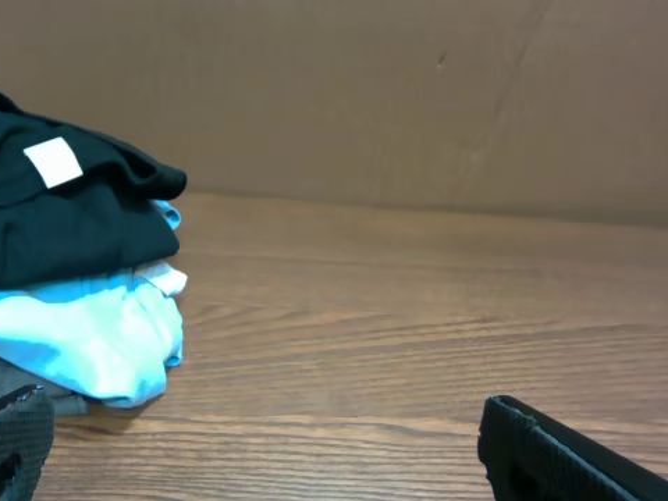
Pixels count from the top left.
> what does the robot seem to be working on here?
folding or stacking clothes
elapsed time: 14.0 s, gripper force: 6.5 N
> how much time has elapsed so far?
14.0 s have elapsed.
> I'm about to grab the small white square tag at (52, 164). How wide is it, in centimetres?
2.5 cm.
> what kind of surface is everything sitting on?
it's a brown wood-grain tabletop.
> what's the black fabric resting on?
the black fabric is on top of a light blue piece of fabric.
